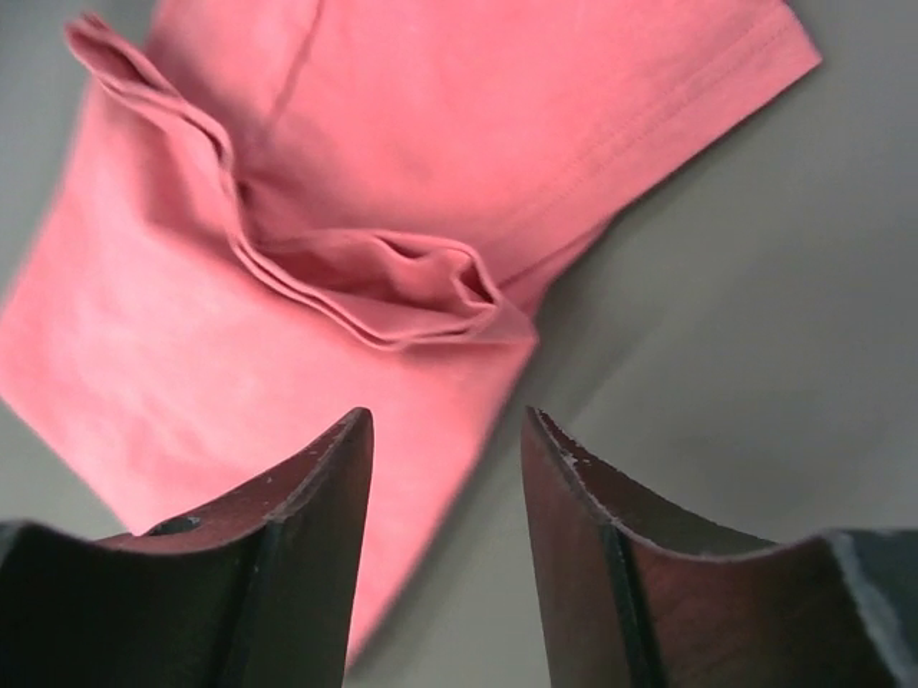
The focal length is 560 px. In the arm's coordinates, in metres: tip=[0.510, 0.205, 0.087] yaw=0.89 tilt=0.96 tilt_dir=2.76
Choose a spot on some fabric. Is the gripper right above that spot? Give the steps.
Fabric: pixel (320, 211)
Going straight down, the gripper lands at: (491, 413)
Offset right in the image ≈ -0.075 m
Offset up in the image ≈ 0.075 m
Image right, in the arm's axes = (cos(yaw), sin(yaw)) = (cos(0.89), sin(0.89)) = (0.629, 0.777)
Image up, in the arm's axes = (-sin(yaw), cos(yaw)) = (-0.777, 0.629)
Move = offset right × image right + offset up × image up = -0.075 × (0.629, 0.777) + 0.075 × (-0.777, 0.629) = (-0.105, -0.011) m
Goal = tip + move = (0.510, 0.205) + (-0.105, -0.011) = (0.405, 0.194) m
Distance to move = √((-0.105)² + (-0.011)²) = 0.106 m
Lined up (within 0.02 m)? 0.106 ≥ 0.02, so no
